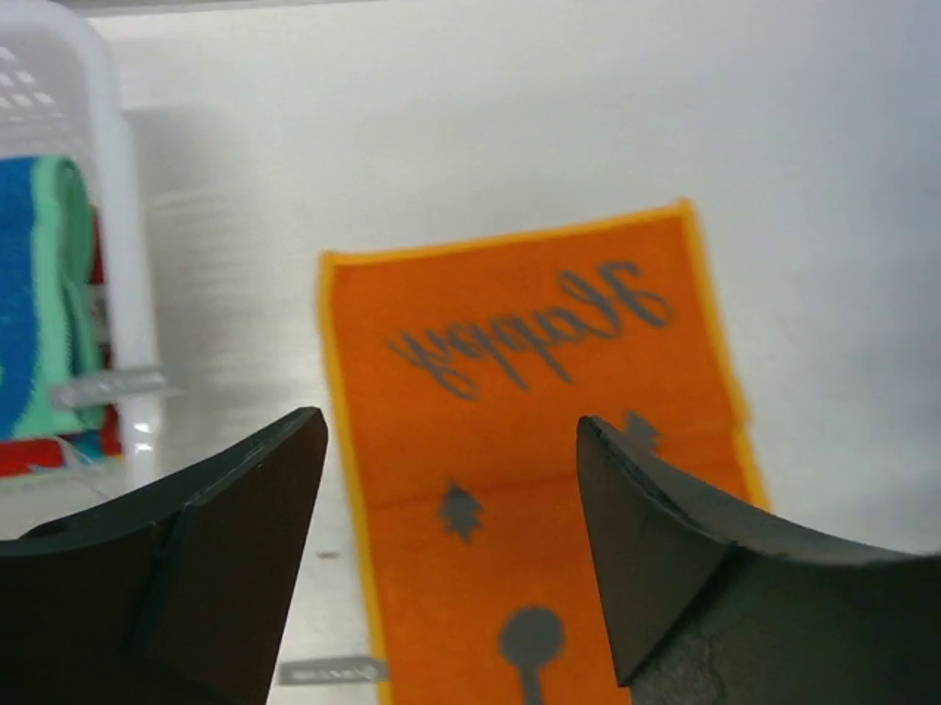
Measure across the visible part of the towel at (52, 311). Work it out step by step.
Real size ≈ 12.8 cm
Edge pixels: (52, 156), (52, 435)
Size in pixels = 435 - 156 = 279 px
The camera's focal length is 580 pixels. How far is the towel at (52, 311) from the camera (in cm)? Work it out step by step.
Distance = focal length · real size / size in pixels = 580 · 12.8 / 279 = 26.6 cm
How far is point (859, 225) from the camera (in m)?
0.387
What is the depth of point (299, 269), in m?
0.355
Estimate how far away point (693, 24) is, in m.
0.396
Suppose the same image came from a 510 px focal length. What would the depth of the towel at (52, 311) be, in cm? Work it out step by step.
Distance = focal length · real size / size in pixels = 510 · 12.8 / 279 = 23.4 cm
